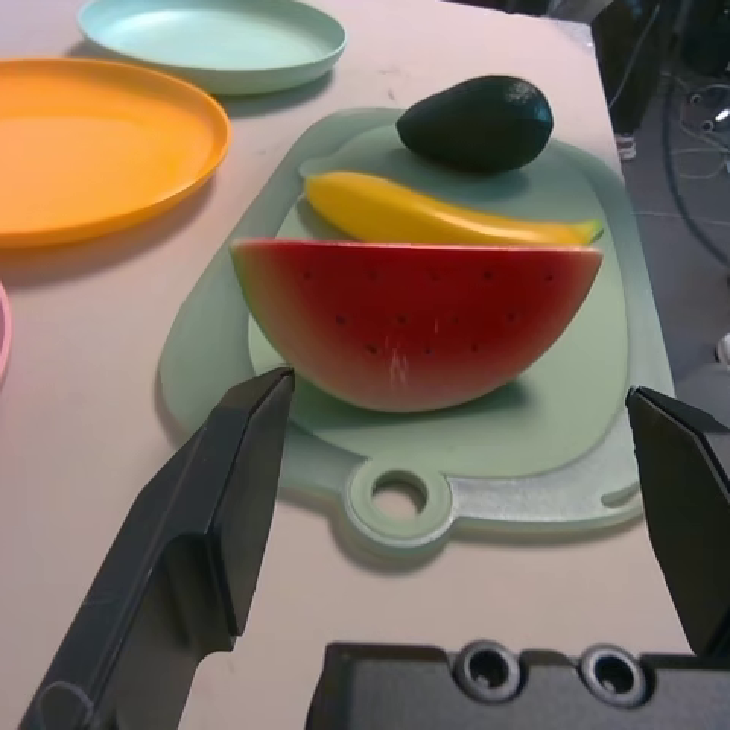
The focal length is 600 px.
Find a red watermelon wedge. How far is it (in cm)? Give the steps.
Location: (399, 327)
Edges: (258, 323), (562, 332)
Size in the image = √((562 - 258)² + (332 - 323)²) = 304 px
Real size ≈ 10.5 cm
Distance from the camera = focal length × real size / size in the image = 600 × 10.5 / 304 = 20.7 cm
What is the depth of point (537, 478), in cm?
20.2
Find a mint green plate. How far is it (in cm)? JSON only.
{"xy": [233, 46], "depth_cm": 47.8}
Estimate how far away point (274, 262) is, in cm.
17.8
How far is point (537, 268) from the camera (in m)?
0.200
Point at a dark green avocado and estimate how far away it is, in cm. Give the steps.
Location: (487, 125)
Edges: (397, 124), (552, 124)
Size in the image = 552 - 397 = 155 px
Real size ≈ 9.3 cm
Distance from the camera = focal length × real size / size in the image = 600 × 9.3 / 155 = 36.0 cm
